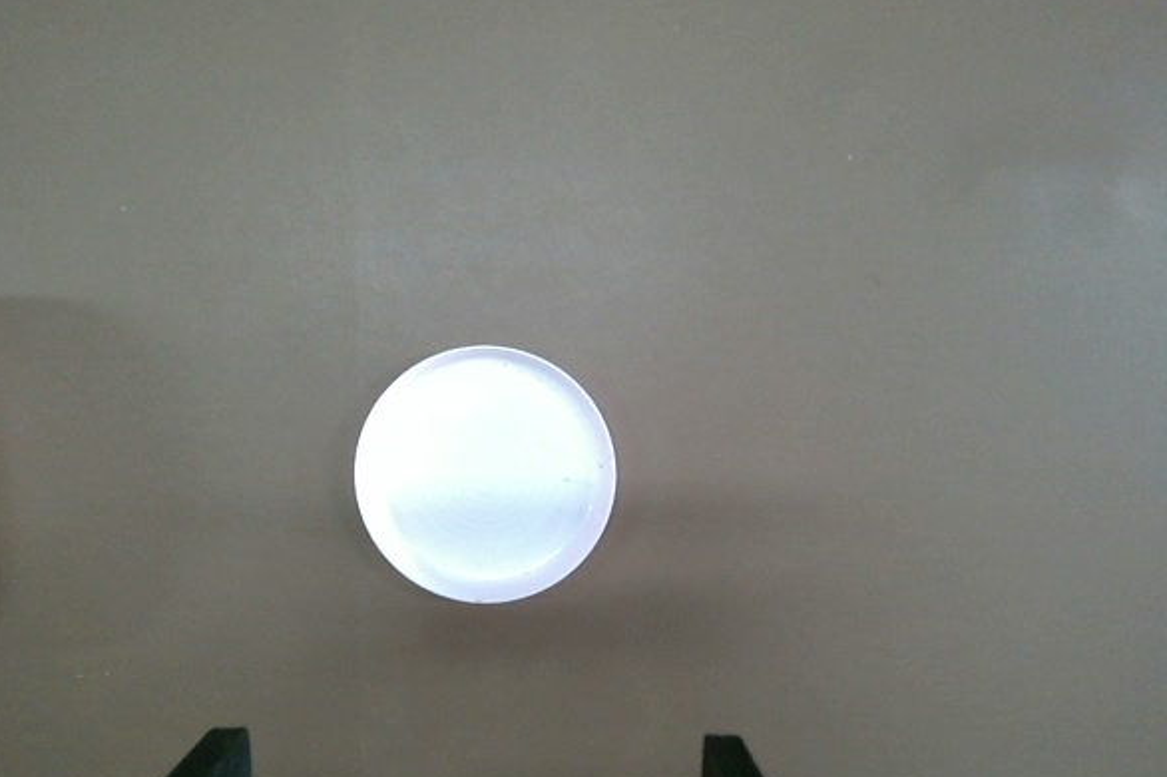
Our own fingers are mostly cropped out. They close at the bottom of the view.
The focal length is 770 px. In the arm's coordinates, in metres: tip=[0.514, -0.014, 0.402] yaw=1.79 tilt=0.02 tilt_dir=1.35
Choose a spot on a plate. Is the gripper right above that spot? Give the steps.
Plate: pixel (482, 467)
Going straight down, the gripper lands at: (504, 484)
Gap right in the picture ≈ -0.015 m
Gap up in the picture ≈ 0.014 m
Picture right, in the arm's axes = (cos(yaw), sin(yaw)) = (cos(1.79), sin(1.79)) = (-0.217, 0.976)
Picture up, in the arm's axes = (-sin(yaw), cos(yaw)) = (-0.976, -0.217)
Move = gap right × picture right + gap up × picture up = -0.015 × (-0.217, 0.976) + 0.014 × (-0.976, -0.217) = (-0.010, -0.018) m
New position = tip + move = (0.514, -0.014) + (-0.010, -0.018) = (0.504, -0.032) m
Length of the move = √((-0.010)² + (-0.018)²) = 0.021 m
Lined up (within 0.02 m)? 0.021 ≥ 0.02, so no
